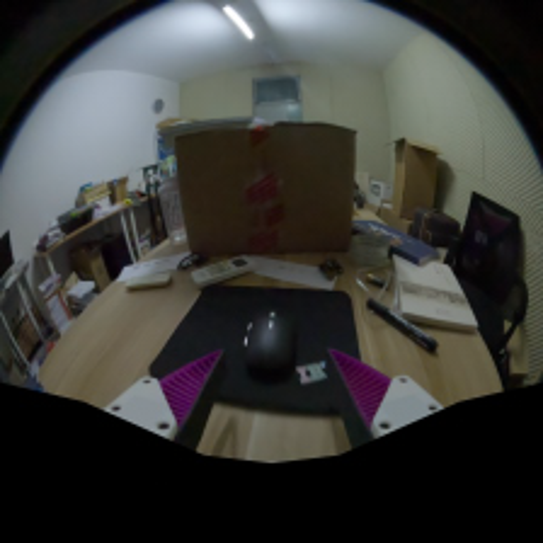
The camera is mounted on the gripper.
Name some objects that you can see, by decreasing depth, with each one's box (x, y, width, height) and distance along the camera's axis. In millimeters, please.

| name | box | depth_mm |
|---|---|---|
| cardboard box | [378, 201, 34, 32] | 2181 |
| cardboard box | [107, 177, 21, 27] | 1858 |
| cardboard box | [393, 138, 46, 83] | 1453 |
| clear plastic bottle | [158, 162, 29, 83] | 535 |
| white paper sheet | [116, 252, 73, 29] | 496 |
| cardboard box | [175, 124, 181, 133] | 441 |
| white remote control | [192, 257, 65, 31] | 431 |
| white paper sheet | [252, 257, 83, 34] | 431 |
| white book | [393, 255, 85, 75] | 310 |
| black mouse pad | [150, 286, 209, 148] | 306 |
| black computer mouse | [245, 310, 51, 73] | 225 |
| black marker pen | [366, 298, 73, 53] | 223 |

